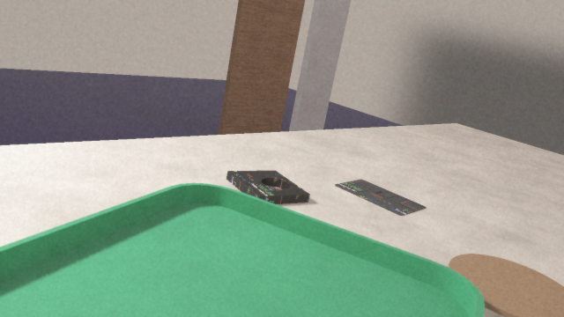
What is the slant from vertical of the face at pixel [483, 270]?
90 deg

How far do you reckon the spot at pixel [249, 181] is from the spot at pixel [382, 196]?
150 mm

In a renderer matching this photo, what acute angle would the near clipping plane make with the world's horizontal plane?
74 deg

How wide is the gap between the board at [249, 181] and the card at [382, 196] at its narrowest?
62 mm

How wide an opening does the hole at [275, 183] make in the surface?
28 mm

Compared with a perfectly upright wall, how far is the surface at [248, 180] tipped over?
89 deg

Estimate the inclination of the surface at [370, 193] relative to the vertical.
90 deg

